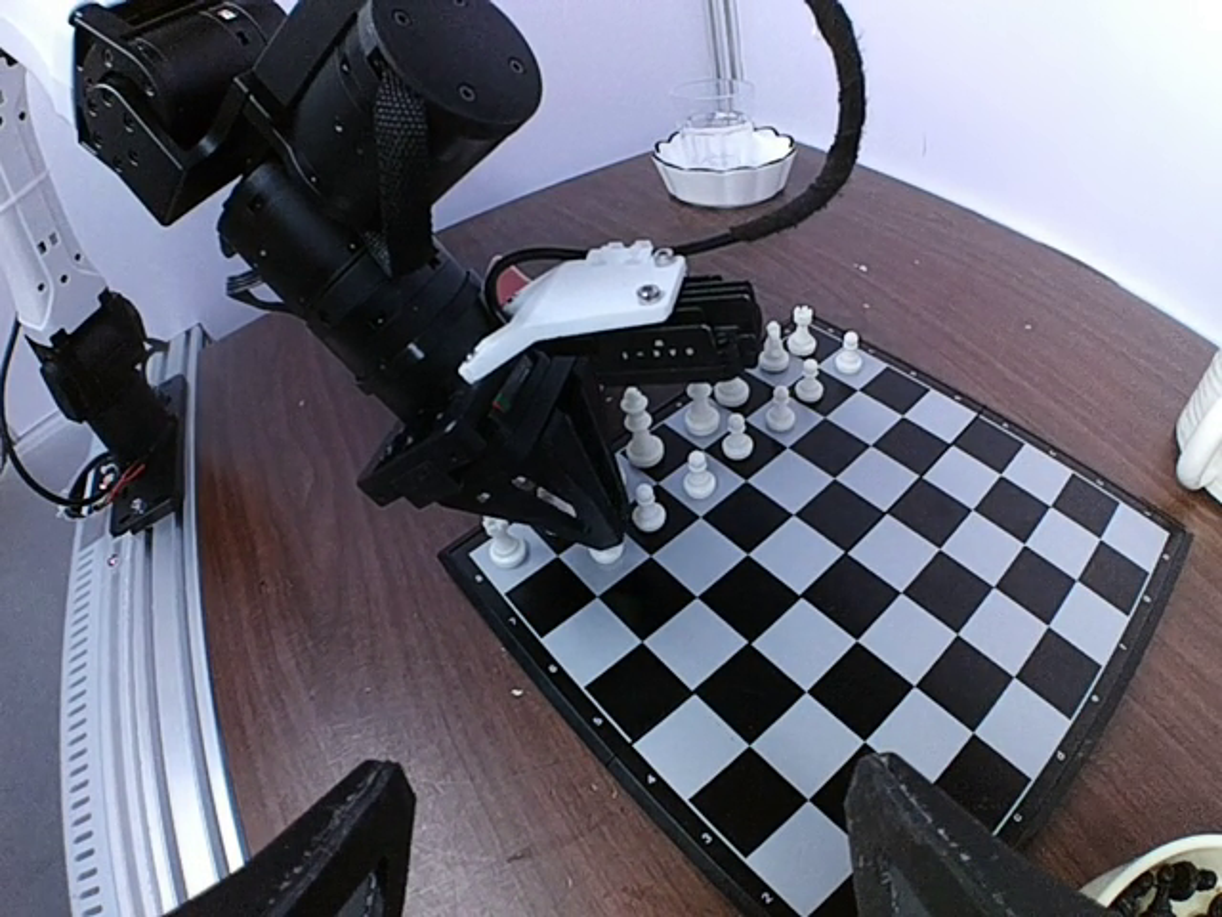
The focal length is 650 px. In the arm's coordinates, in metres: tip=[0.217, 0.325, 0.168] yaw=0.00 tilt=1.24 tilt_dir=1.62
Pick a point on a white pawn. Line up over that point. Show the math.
White pawn: pixel (697, 482)
Spot straight below the gripper: (696, 908)
Gap right in the picture ≈ 0.016 m
Gap up in the picture ≈ 0.192 m
Picture right, in the arm's axes = (cos(yaw), sin(yaw)) = (cos(0.00), sin(0.00)) = (1.000, 0.000)
Picture up, in the arm's axes = (-sin(yaw), cos(yaw)) = (0.000, 1.000)
Move = gap right × picture right + gap up × picture up = 0.016 × (1.000, 0.000) + 0.192 × (0.000, 1.000) = (0.016, 0.192) m
Goal = tip + move = (0.217, 0.325) + (0.016, 0.192) = (0.233, 0.517) m
Distance to move = √(0.016² + 0.192²) = 0.193 m
Lined up already (within 0.02 m)? 0.193 ≥ 0.02, so no
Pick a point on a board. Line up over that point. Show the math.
Board: pixel (913, 583)
Spot straight below the gripper: (696, 908)
Gap right in the picture ≈ 0.106 m
Gap up in the picture ≈ 0.122 m
Picture right, in the arm's axes = (cos(yaw), sin(yaw)) = (cos(0.00), sin(0.00)) = (1.000, 0.000)
Picture up, in the arm's axes = (-sin(yaw), cos(yaw)) = (0.000, 1.000)
Move = gap right × picture right + gap up × picture up = 0.106 × (1.000, 0.000) + 0.122 × (0.000, 1.000) = (0.106, 0.122) m
Goal = tip + move = (0.217, 0.325) + (0.106, 0.122) = (0.323, 0.447) m
Distance to move = √(0.106² + 0.122²) = 0.162 m
Lined up already (within 0.02 m)? 0.162 ≥ 0.02, so no
